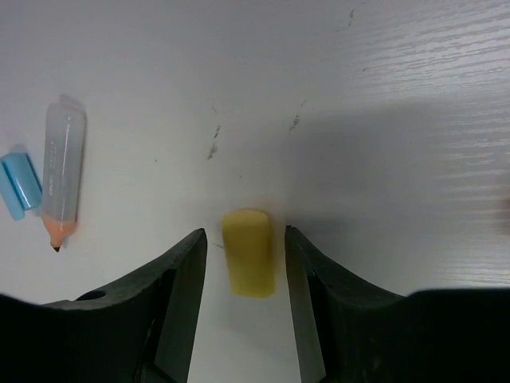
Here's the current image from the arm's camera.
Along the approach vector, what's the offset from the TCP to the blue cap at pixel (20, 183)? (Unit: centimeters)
6.2

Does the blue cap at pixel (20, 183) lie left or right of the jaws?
left

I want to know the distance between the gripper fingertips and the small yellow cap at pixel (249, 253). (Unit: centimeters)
0.9

